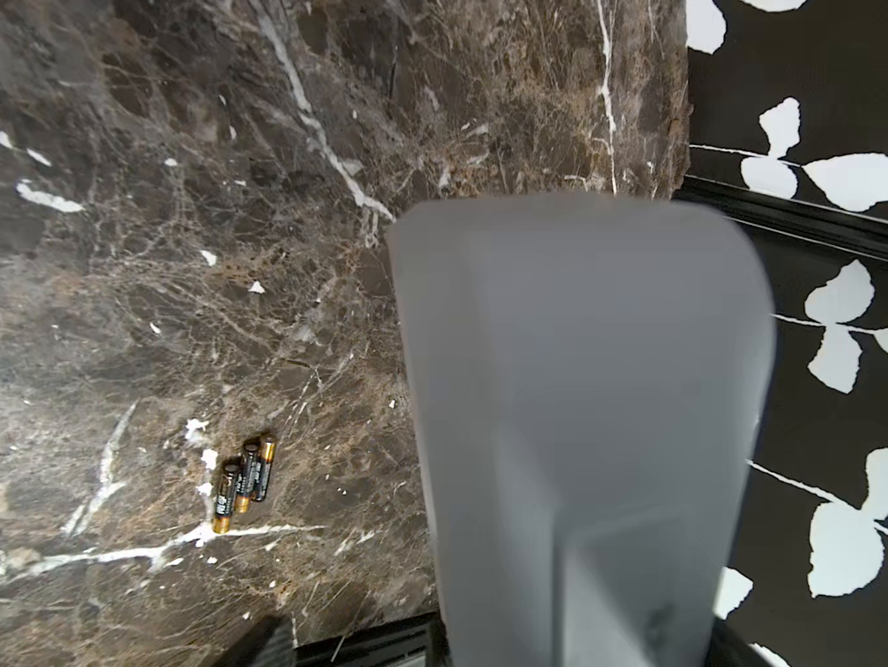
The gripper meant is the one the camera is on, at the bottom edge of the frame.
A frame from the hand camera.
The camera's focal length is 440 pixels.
**The battery at x=265, y=438, relative to the gripper: left side or right side?**
left

**How far forward is the battery at x=265, y=438, measured from the fingertips along where the gripper points, in cm? Write numbers in words.**
seventeen centimetres

